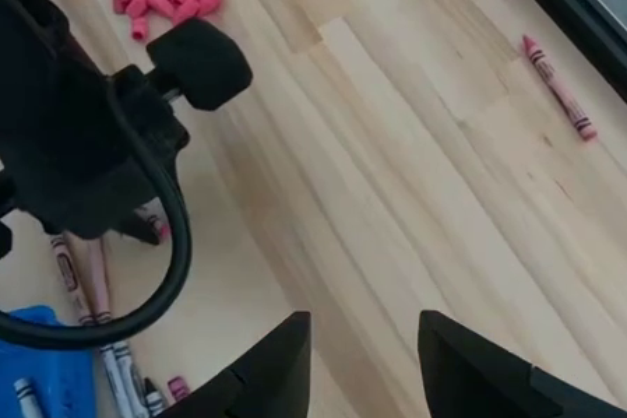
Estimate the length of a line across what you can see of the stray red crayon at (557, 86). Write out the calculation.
Physical size ~ 9.3 cm
Endpoints: (523, 35), (592, 139)
Size in pixels = sqrt((592 - 523)**2 + (139 - 35)**2) = 125 px
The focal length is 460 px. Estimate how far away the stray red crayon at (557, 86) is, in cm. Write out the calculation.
Distance from the camera = focal length * physical size / size in pixels = 460 * 9.3 / 125 = 34.2 cm
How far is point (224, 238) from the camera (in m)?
0.312
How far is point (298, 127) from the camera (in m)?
0.331
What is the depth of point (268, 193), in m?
0.318
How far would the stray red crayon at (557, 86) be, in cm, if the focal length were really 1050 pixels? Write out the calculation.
Distance from the camera = focal length * physical size / size in pixels = 1050 * 9.3 / 125 = 78.1 cm
